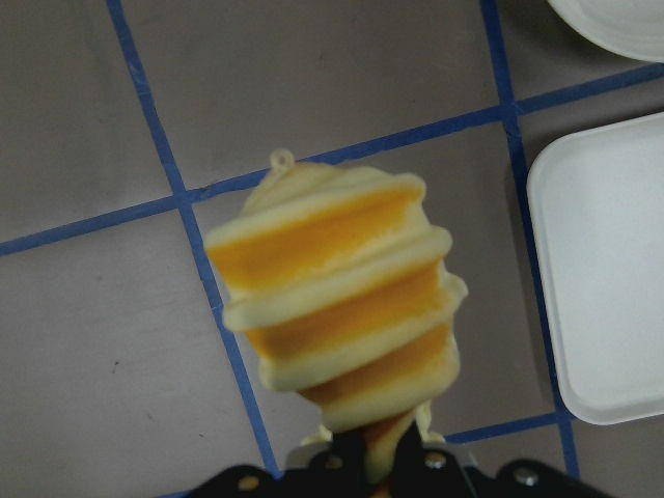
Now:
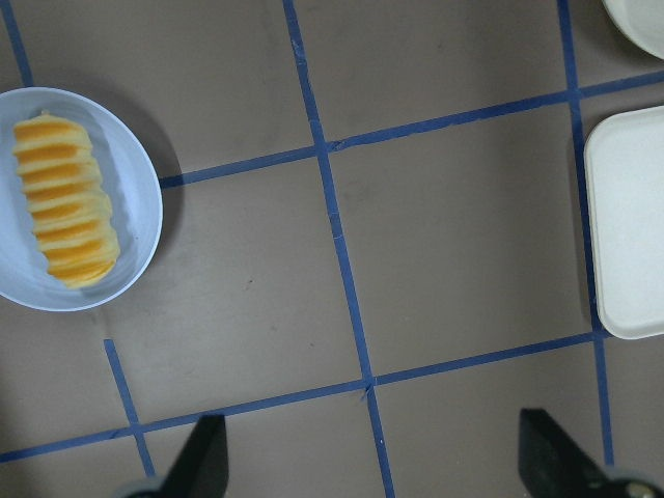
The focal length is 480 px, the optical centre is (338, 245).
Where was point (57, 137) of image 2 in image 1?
out of view
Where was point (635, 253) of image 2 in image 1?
[607, 313]
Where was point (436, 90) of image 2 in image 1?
[322, 116]
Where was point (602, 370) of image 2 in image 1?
[571, 458]
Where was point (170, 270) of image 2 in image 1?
[20, 352]
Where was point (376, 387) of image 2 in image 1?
hidden
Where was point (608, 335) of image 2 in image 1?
[574, 418]
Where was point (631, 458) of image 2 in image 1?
out of view
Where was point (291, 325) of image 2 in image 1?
[171, 413]
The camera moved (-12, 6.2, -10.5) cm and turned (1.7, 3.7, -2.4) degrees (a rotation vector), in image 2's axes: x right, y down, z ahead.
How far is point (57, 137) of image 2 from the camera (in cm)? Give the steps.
In image 1: out of view, so can't triangulate
Depth: about 40.5 cm
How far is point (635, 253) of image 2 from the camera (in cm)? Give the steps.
In image 1: (607, 313)
Lens distortion: small
With the camera's turn undone = (607, 313) rotated by (-1.7, -3.7, 2.4) degrees = (566, 335)
Parallax in y = 335 - 253 = 82 px
Pixels from centre = 335 - 245 = 90 px
Depth = (focal length * move down - pixels from centre * move ahead) / parallax = (480 * 6.2 - 90 * (-10.5)) / 82 = (2976 - (-945)) / 82 = 3921 / 82 = 47.8 cm
